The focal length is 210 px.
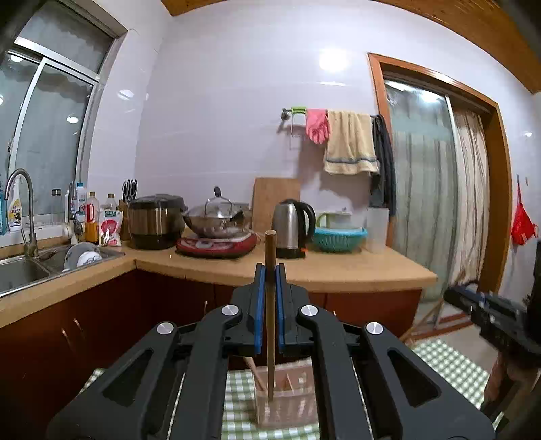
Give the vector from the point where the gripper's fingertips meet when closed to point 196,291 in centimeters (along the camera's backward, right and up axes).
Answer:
(-53.2, -25.8, -22.1)

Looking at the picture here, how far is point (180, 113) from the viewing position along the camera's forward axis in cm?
121.8

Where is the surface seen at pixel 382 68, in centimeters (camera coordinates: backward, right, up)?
(-106.7, 81.7, 109.7)

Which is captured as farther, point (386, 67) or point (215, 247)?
point (386, 67)

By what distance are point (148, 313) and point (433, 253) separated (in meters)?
1.941

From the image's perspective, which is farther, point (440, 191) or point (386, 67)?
point (440, 191)

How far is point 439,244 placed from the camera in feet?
4.179

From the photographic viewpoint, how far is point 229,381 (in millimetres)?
381

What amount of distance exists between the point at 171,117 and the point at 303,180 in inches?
40.11

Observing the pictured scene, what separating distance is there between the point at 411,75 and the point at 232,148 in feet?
4.916

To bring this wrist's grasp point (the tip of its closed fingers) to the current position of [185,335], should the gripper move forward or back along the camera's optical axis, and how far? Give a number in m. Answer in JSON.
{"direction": "back", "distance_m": 0.066}

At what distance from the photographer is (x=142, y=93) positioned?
1.207 m

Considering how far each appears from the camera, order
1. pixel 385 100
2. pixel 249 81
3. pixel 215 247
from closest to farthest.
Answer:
1. pixel 215 247
2. pixel 385 100
3. pixel 249 81

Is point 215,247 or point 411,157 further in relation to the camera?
point 411,157

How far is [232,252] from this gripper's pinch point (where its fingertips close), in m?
0.671

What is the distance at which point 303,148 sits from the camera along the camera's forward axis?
1.134 m

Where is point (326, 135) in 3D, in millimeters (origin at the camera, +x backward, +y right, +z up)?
(-1004, 292, 435)

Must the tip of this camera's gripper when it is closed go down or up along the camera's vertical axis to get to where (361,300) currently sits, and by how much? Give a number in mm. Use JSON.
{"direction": "down", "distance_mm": 227}

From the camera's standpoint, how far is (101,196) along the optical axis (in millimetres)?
998

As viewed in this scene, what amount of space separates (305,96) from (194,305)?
124.2 cm

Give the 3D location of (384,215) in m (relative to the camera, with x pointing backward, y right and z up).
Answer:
(-0.870, 0.529, 0.012)

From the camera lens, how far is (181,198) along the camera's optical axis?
0.993 metres

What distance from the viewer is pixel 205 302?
653mm

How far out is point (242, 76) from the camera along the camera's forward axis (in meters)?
1.146

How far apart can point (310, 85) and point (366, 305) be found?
1230 millimetres

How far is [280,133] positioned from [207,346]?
3.989ft

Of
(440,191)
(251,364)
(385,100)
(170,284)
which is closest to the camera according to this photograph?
(251,364)
